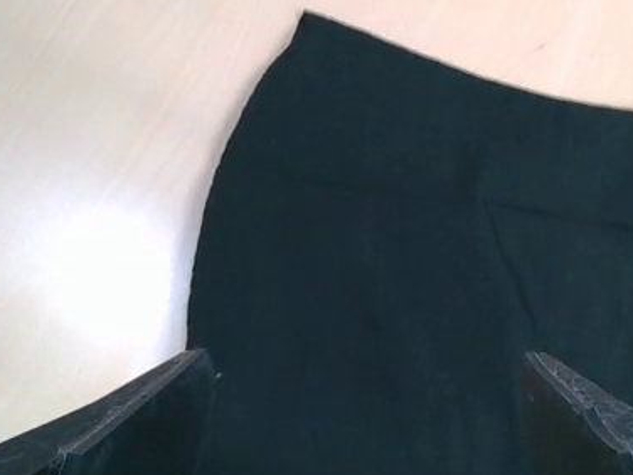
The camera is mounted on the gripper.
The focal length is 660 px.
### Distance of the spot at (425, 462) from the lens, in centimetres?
35.8 cm

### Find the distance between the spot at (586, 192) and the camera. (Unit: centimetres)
41.9 cm

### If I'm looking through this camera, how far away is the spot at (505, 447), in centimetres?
37.0 cm

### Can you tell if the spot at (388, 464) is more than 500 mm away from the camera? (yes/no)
no

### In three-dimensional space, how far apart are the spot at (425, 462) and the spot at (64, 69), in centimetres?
28.6 cm

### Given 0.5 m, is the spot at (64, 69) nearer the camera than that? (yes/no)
yes

